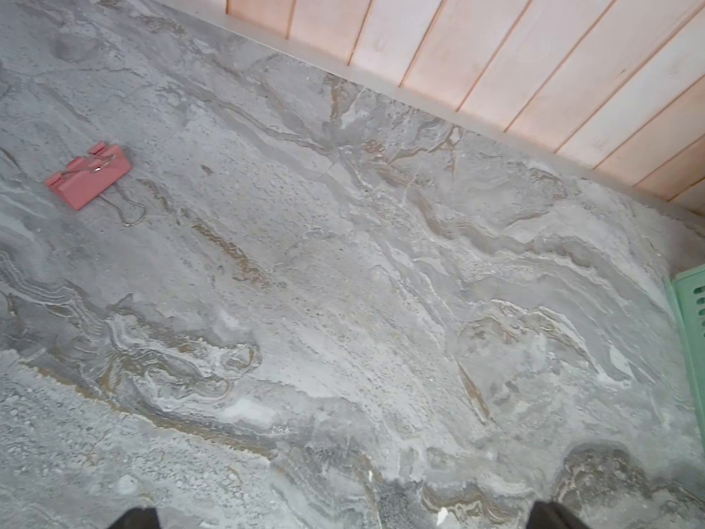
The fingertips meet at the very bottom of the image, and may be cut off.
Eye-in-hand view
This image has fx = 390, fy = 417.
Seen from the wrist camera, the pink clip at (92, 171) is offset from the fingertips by 169 mm left.
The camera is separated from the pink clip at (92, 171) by 262 mm.
